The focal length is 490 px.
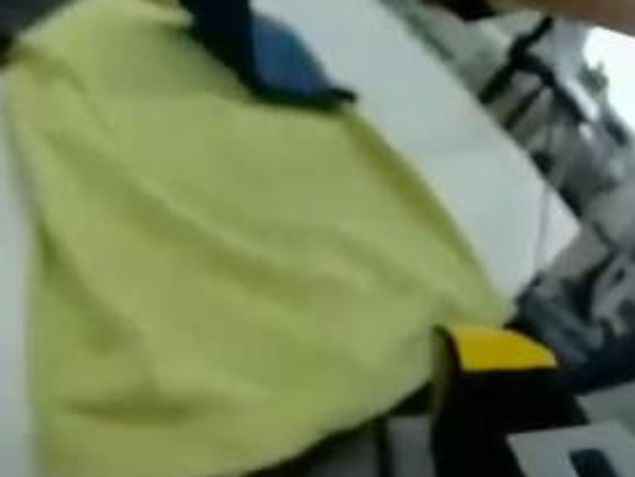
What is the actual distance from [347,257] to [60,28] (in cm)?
24.1

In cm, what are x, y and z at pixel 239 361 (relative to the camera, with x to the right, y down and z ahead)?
(-3.3, 5.6, 21.6)

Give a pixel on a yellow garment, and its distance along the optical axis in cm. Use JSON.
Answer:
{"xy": [216, 230], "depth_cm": 25.3}

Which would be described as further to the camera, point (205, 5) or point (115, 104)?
point (205, 5)

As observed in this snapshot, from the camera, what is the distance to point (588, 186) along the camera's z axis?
7.338 ft

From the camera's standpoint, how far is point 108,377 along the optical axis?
170 millimetres

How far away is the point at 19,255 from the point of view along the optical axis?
0.178 meters

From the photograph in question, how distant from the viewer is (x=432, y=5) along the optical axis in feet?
1.015

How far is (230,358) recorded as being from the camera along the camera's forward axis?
0.213 meters

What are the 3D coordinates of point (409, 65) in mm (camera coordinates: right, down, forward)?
(155, -265, 739)

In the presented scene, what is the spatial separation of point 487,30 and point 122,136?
239.3 centimetres

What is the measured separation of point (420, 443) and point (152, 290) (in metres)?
0.159

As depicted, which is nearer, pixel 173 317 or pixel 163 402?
pixel 163 402

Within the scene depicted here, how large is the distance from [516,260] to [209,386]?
0.392m

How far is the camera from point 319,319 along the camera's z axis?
10.33 inches

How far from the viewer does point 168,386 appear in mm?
180

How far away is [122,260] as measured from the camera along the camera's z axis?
205 millimetres

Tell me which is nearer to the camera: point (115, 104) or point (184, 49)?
point (115, 104)
